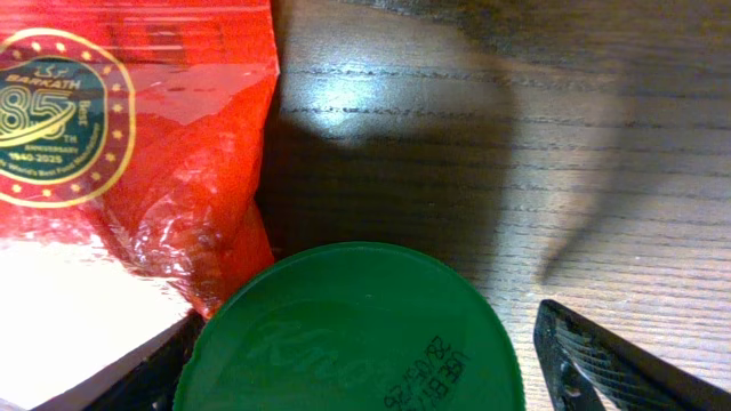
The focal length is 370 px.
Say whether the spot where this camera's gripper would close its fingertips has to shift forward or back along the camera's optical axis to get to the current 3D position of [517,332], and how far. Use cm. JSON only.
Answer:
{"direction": "forward", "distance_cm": 2.1}

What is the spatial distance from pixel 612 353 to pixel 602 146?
39 millimetres

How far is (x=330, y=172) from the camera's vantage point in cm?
8.5

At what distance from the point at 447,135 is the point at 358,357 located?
4.7 centimetres

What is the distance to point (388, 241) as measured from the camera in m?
0.097

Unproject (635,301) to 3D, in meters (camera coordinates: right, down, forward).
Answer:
(0.075, 0.027, 0.101)

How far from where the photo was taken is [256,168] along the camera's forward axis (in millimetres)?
67

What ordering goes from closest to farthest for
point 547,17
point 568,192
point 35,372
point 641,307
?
1. point 547,17
2. point 568,192
3. point 641,307
4. point 35,372

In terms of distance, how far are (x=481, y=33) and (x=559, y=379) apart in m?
0.075

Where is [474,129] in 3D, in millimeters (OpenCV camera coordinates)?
(22, -15, 74)

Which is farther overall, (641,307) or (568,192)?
(641,307)

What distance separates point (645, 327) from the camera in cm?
10.7

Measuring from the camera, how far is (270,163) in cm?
8.5

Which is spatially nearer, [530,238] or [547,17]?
[547,17]

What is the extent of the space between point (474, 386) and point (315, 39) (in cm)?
6.9

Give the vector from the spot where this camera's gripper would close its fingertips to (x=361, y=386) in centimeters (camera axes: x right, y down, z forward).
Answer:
(0.0, -0.2, -2.9)

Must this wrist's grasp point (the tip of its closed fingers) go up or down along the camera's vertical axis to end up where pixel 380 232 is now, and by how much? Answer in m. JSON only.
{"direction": "up", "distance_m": 0.028}

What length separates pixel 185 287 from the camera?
71mm

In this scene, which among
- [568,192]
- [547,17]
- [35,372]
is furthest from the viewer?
[35,372]

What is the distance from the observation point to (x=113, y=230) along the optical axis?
0.062 meters

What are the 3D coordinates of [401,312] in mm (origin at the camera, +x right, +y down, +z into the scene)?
(8, 21, 72)

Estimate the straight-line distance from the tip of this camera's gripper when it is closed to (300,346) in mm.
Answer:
29

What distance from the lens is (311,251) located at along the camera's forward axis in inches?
2.99

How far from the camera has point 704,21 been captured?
5.7 cm

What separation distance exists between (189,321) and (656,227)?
108 mm

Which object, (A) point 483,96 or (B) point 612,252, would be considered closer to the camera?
(A) point 483,96
